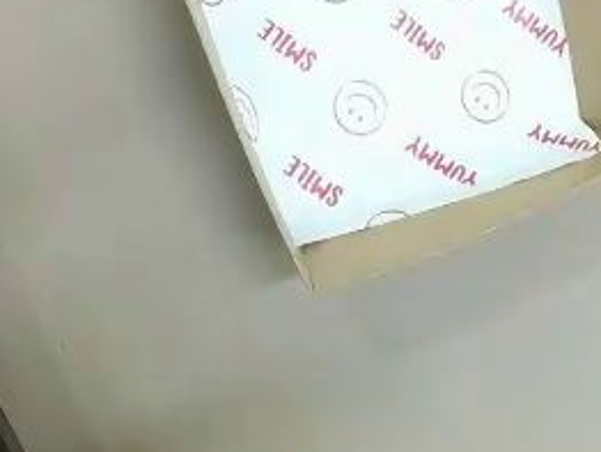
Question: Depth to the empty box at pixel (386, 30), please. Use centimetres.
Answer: 27 cm

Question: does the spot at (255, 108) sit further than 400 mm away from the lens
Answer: Nope

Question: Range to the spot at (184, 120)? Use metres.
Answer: 0.25 m

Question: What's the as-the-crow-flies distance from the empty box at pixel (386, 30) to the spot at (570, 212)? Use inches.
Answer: 4 in

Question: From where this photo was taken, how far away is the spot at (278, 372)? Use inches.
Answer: 10 in

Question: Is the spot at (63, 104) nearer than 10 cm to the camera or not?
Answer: Nope

